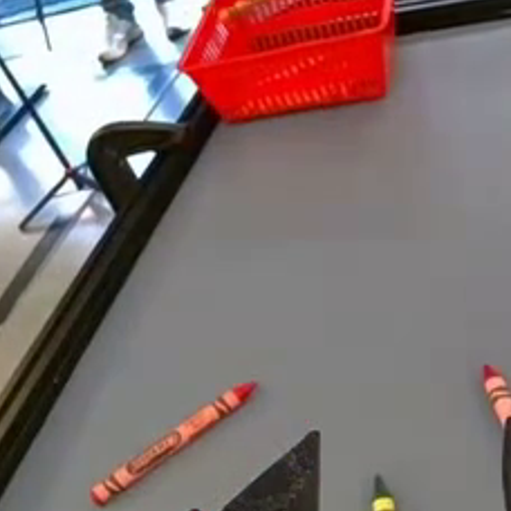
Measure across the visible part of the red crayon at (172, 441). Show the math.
Physical span: about 8.9 cm
Opposite edges: (94, 498), (254, 383)
Span in pixels = sqrt((254 - 94)^2 + (498 - 383)^2) = 197 px
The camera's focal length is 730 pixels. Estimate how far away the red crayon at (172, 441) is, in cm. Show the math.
Distance from the camera = focal length * physical span / span in pixels = 730 * 8.9 / 197 = 33.0 cm
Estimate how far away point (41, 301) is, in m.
1.948
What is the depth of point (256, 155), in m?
0.504
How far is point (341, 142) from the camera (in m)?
0.488
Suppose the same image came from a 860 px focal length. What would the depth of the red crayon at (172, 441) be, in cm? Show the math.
Distance from the camera = focal length * physical span / span in pixels = 860 * 8.9 / 197 = 38.9 cm
